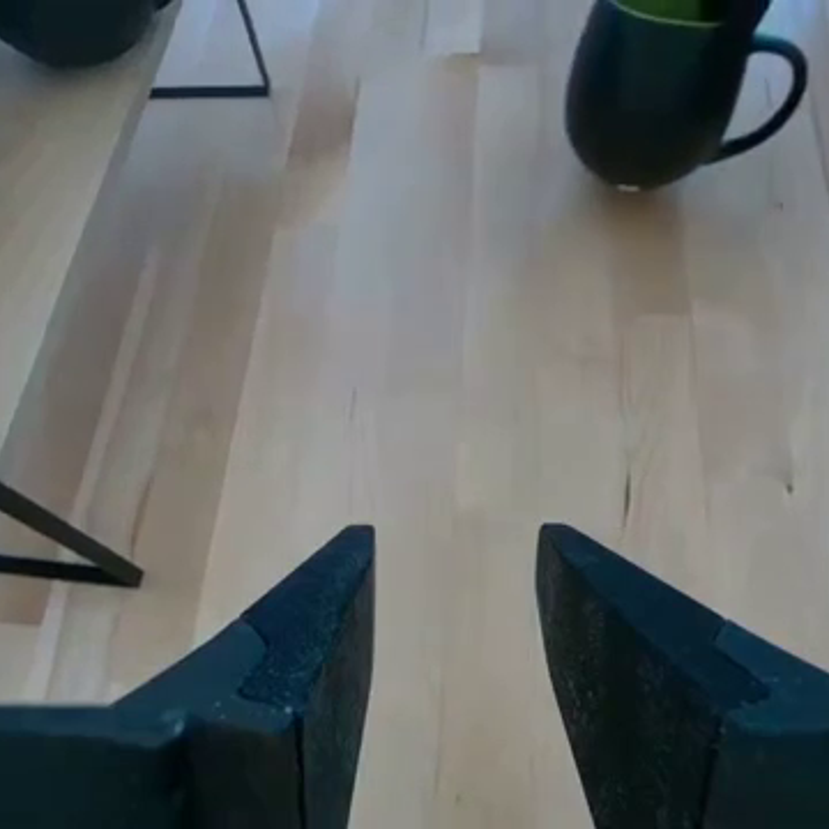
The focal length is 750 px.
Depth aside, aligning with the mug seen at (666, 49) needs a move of 14.2 cm to the right and 10.9 cm up.
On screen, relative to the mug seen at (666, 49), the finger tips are lower.
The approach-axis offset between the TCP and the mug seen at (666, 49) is 35.2 cm.
